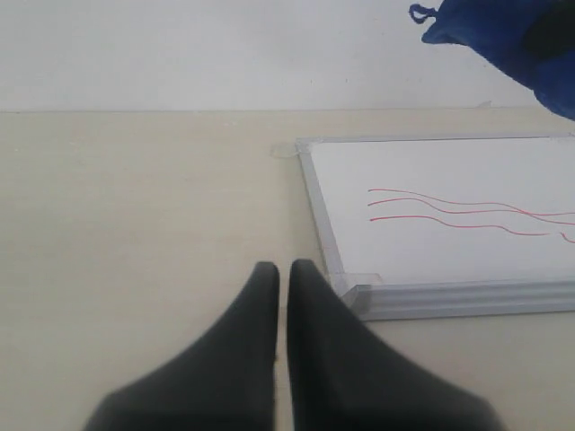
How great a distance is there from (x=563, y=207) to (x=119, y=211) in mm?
457

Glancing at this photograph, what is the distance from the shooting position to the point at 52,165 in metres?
0.541

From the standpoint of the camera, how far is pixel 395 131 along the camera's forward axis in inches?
25.61

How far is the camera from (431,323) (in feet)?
1.106

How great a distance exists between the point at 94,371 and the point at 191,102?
47.0 cm

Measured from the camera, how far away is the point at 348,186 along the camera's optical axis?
488mm

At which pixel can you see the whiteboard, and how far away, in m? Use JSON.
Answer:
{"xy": [430, 171], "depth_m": 0.521}

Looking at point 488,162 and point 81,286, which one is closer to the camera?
point 81,286

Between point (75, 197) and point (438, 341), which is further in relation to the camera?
point (75, 197)

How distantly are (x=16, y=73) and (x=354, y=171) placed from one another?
0.514 m

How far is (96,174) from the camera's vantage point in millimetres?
524

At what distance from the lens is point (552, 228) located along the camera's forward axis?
43.0 centimetres

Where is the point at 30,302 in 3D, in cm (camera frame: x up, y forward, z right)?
(-8.5, 35.8, -20.4)

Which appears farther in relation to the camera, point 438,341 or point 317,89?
point 317,89

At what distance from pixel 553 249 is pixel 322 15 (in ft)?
1.415

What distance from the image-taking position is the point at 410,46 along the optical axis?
2.211ft

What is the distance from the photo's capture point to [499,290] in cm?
34.2

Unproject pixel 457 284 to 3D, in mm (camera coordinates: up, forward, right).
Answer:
(-68, 344, 133)
